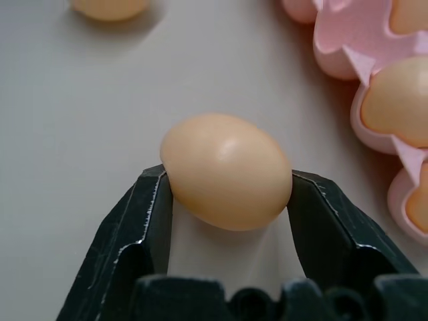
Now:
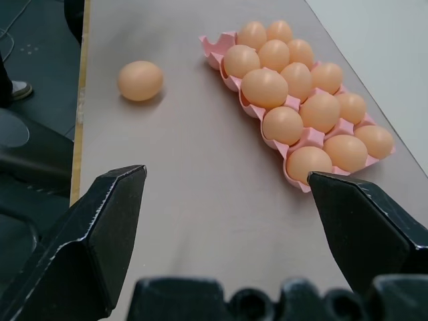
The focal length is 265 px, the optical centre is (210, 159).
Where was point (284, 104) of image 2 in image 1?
[418, 53]
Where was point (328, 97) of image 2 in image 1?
out of view
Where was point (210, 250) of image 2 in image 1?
out of view
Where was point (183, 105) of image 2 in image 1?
[198, 38]
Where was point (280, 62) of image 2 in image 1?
out of view
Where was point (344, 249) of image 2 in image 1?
on the gripper
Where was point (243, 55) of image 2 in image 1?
out of view
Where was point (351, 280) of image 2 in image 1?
on the gripper
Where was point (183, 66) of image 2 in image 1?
out of view
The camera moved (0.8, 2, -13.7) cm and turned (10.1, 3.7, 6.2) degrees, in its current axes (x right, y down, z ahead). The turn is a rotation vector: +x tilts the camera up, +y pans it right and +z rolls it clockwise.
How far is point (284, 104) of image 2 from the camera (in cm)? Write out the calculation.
In image 1: (418, 53)
Lens distortion: small
Corrected for the turn = (418, 53) rotated by (-10.1, -3.7, -6.2) degrees = (372, 89)
Disparity in x = 372 - 284 = 88 px
Pixels from centre = 372 - 210 = 162 px
Depth = (focal length * move right - pixels from centre * move ahead) / disparity = (265 * 0.8 - 162 * (-13.7)) / 88 = (212 - (-2219.4)) / 88 = 2431.4 / 88 = 27.6 cm
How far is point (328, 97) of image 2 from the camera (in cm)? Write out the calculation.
In image 1: out of view, so can't triangulate
Estimated depth ≈ 27.3 cm
